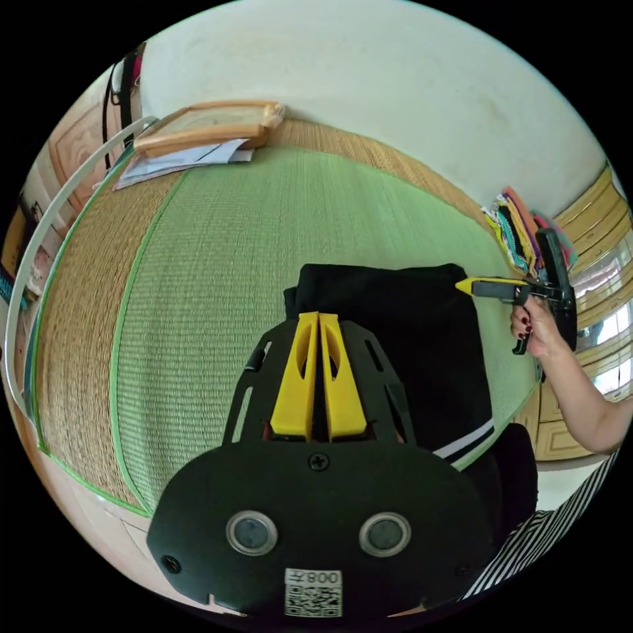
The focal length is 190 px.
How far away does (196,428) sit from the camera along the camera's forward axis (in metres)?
0.148

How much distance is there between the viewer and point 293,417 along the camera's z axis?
0.214 feet

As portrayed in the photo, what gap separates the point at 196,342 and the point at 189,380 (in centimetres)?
4.1

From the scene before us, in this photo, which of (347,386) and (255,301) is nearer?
(347,386)

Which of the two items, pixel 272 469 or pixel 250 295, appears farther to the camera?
pixel 250 295

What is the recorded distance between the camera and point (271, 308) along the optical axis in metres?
0.211

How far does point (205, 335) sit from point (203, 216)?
185mm

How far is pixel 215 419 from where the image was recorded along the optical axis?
0.517 feet

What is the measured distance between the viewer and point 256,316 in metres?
0.203

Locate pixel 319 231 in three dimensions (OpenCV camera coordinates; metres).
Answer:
(0.002, -0.142, 0.265)

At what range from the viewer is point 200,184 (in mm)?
234

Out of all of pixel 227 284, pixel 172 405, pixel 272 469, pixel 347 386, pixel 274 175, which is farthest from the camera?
pixel 274 175

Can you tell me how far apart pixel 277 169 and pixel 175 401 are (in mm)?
423

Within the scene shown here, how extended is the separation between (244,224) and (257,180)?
0.404ft

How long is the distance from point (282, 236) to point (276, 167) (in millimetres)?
201

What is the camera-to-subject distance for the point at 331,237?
26.7cm

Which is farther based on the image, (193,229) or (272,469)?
(193,229)

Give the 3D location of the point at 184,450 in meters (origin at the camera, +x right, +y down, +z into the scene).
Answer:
(-0.140, 0.132, 0.135)

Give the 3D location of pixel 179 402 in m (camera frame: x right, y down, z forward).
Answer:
(-0.145, 0.082, 0.151)

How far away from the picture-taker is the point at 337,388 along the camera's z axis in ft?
0.254

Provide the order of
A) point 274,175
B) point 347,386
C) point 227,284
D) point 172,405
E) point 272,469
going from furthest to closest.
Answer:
point 274,175 → point 227,284 → point 172,405 → point 347,386 → point 272,469

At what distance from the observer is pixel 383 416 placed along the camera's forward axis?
65mm

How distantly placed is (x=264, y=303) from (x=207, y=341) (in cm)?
7.7
